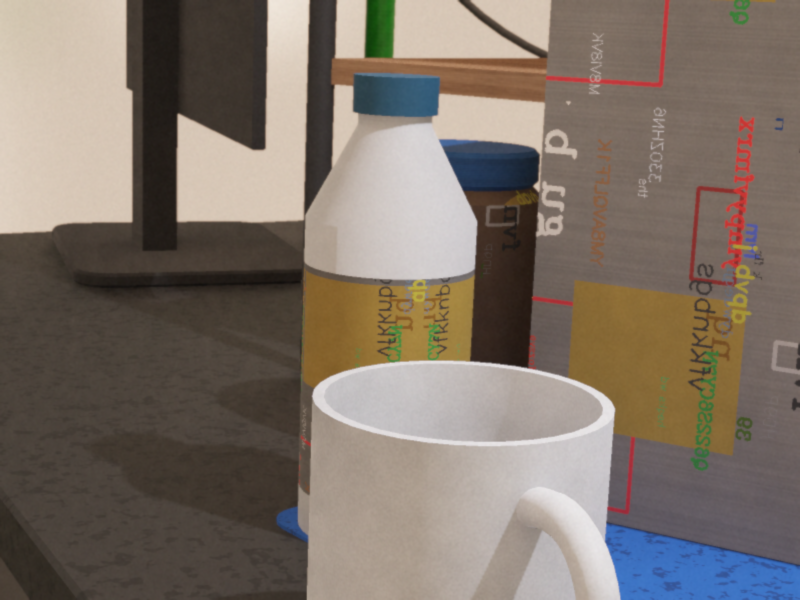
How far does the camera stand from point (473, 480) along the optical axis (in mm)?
328

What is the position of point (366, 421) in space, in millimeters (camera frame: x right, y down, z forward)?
(-10, 35, 395)

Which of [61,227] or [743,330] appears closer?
[743,330]

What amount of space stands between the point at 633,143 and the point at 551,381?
0.419 ft

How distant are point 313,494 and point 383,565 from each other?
0.032 m

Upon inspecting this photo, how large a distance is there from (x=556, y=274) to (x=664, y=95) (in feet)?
0.252

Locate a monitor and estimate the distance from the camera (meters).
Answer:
(214,91), 0.853 meters

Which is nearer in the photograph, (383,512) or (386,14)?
(383,512)

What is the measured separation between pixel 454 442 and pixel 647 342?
18.3cm

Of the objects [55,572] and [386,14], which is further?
[386,14]

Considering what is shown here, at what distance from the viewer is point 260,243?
1.038m

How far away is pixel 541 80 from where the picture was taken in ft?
1.987

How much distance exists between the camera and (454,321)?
1.545 ft

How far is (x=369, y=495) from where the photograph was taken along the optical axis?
1.106 ft

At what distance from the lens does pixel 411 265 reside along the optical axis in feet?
1.499

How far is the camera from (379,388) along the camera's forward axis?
39.6 cm

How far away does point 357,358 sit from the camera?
464 millimetres

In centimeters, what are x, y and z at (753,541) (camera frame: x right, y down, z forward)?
(12.6, 8.6, 48.6)
